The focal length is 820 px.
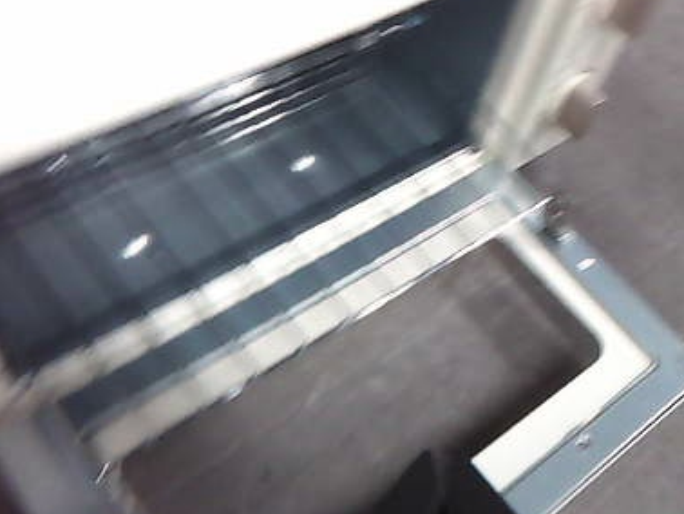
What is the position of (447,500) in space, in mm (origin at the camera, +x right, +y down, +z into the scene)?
(13, 30, 101)

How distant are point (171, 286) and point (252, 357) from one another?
5.8 centimetres

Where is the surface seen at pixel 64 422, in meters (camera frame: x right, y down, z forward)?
(-0.113, 0.068, 0.355)

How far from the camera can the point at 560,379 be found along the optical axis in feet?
1.438

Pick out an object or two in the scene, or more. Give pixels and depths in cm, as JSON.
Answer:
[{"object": "open door", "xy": [612, 384], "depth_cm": 39.3}]

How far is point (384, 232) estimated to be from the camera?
43.2 centimetres

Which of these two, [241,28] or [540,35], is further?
[540,35]

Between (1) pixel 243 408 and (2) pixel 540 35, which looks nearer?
(2) pixel 540 35

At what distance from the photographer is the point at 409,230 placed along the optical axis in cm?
43.4

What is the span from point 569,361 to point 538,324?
1.06 inches

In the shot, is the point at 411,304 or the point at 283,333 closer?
the point at 283,333

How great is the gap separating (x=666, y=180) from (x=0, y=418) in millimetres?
411

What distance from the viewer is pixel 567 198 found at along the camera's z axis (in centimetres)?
50.9

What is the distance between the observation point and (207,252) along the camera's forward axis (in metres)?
0.429

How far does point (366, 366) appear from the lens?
1.408ft

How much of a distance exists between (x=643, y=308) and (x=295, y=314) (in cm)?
18.1

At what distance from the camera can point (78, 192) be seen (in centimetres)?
44.1

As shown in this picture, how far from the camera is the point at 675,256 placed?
494 millimetres
